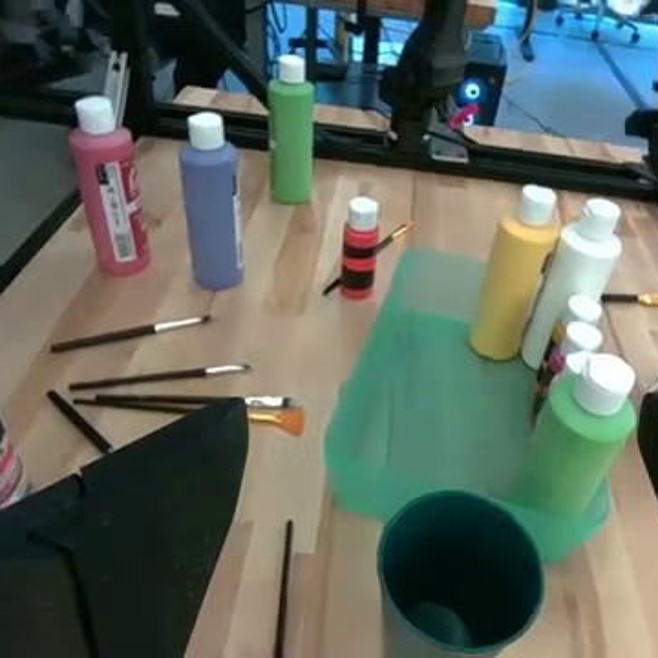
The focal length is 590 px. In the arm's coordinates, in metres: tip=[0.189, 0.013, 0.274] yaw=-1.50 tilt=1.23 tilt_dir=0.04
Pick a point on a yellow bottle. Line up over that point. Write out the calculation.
Yellow bottle: pixel (525, 234)
Spot straight below the gripper: below the picture
Offset right in the picture ≈ 0.097 m
Offset up in the picture ≈ 0.325 m
Picture right, in the arm's axes = (cos(yaw), sin(yaw)) = (cos(-1.50), sin(-1.50)) = (0.071, -0.997)
Picture up, in the arm's axes = (-sin(yaw), cos(yaw)) = (0.997, 0.071)
Move = offset right × picture right + offset up × picture up = 0.097 × (0.071, -0.997) + 0.325 × (0.997, 0.071) = (0.331, -0.074) m
Goal = tip + move = (0.189, 0.013) + (0.331, -0.074) = (0.520, -0.061) m
Length of the move = √(0.331² + (-0.074)²) = 0.339 m
Lined up before moving (within 0.02 m)? 0.339 ≥ 0.02, so no
